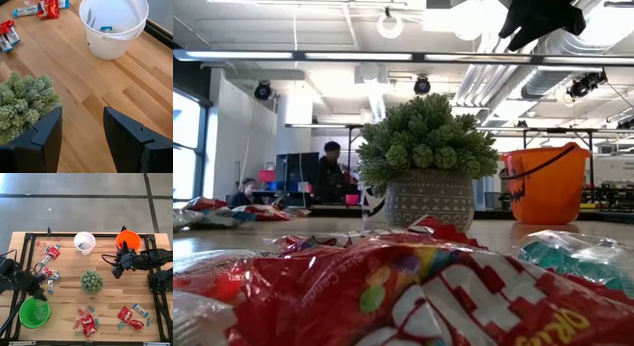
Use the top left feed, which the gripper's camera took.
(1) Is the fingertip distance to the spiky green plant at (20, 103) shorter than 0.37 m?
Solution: Yes
